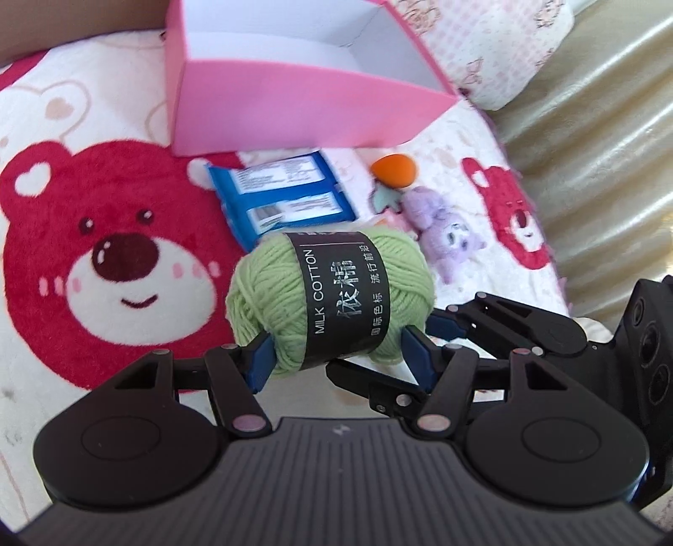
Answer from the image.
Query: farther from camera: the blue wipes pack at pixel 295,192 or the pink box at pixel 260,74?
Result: The blue wipes pack.
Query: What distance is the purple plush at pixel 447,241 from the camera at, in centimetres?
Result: Roughly 31.9 cm.
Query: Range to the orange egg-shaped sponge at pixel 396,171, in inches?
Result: Roughly 13.1 in.
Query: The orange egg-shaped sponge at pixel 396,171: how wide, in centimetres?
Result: Roughly 5.2 cm.
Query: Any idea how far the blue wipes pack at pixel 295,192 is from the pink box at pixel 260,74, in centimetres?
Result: Roughly 11.0 cm.
